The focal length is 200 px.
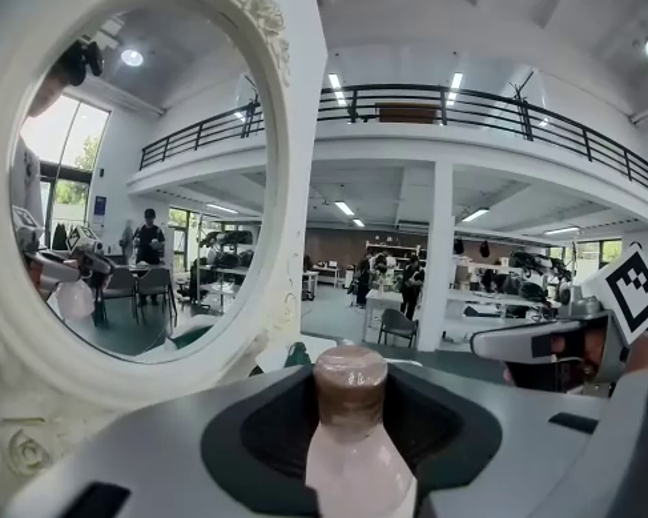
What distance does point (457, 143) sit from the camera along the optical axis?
1915 millimetres

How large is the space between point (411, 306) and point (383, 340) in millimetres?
649

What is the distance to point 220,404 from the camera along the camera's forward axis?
68 millimetres

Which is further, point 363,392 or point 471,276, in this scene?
point 471,276

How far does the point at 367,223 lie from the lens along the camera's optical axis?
464.6cm

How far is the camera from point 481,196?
297.7cm

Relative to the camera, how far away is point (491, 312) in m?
2.527

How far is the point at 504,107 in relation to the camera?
1839 mm

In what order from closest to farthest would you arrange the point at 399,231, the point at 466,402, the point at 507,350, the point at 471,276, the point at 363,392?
the point at 466,402
the point at 363,392
the point at 507,350
the point at 471,276
the point at 399,231

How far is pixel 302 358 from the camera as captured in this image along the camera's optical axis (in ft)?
1.199

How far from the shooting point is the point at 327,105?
101.87 inches

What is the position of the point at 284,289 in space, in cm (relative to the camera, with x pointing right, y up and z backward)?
(-10.1, -7.6, -49.8)

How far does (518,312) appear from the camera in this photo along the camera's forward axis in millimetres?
2277

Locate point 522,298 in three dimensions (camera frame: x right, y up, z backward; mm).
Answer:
(2563, -501, -1871)

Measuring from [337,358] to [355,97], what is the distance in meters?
3.334

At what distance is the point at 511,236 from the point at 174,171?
18.208 feet

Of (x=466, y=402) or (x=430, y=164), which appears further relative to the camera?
(x=430, y=164)

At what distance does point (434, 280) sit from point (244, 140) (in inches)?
128.01

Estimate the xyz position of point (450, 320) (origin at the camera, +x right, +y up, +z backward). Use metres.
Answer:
(1.767, -0.860, -2.424)

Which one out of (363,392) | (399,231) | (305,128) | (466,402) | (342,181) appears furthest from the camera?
(399,231)

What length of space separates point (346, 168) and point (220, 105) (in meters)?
2.728

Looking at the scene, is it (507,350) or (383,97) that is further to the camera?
(383,97)

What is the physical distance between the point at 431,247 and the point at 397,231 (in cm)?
251.2
